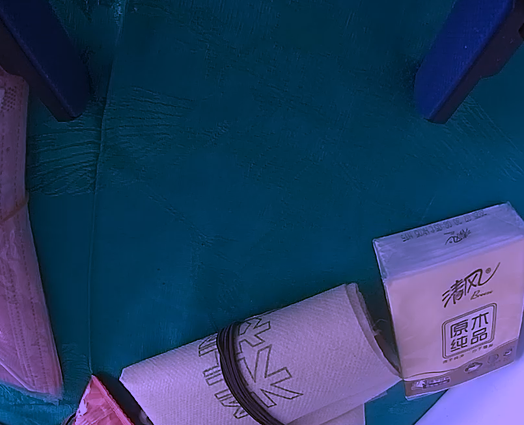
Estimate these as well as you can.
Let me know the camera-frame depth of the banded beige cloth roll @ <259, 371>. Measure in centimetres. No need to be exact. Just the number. 13
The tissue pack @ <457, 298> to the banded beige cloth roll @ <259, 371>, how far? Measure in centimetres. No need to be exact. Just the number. 7
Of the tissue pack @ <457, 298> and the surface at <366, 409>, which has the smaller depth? tissue pack @ <457, 298>
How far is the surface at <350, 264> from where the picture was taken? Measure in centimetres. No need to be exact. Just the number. 14
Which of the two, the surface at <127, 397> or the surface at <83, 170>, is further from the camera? surface at <127, 397>
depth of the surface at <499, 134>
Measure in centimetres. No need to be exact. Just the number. 12
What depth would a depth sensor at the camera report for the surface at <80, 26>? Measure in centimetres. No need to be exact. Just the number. 10
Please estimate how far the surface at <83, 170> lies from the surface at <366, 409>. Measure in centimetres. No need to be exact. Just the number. 19
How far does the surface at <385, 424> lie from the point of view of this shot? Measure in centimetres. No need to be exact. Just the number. 21
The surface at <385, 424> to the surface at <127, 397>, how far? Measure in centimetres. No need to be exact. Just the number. 15
